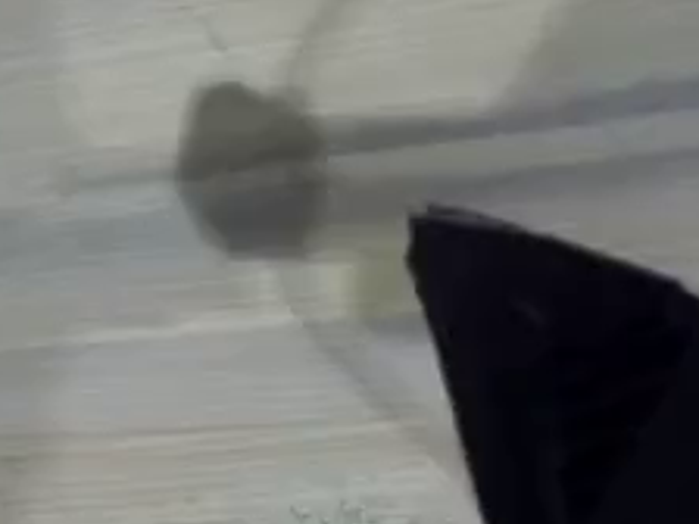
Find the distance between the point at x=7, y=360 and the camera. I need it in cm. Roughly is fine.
42 centimeters

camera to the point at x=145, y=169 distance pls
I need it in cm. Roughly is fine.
40 centimeters

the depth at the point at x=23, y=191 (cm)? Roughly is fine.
40 centimeters

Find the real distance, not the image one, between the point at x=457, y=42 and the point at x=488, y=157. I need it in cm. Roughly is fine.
4 centimeters

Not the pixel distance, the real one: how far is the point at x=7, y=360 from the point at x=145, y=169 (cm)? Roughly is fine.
9 centimeters

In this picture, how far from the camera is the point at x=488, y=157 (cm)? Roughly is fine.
39 centimeters

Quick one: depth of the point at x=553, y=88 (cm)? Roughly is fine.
38 centimeters

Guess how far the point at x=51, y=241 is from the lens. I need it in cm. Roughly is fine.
40 centimeters

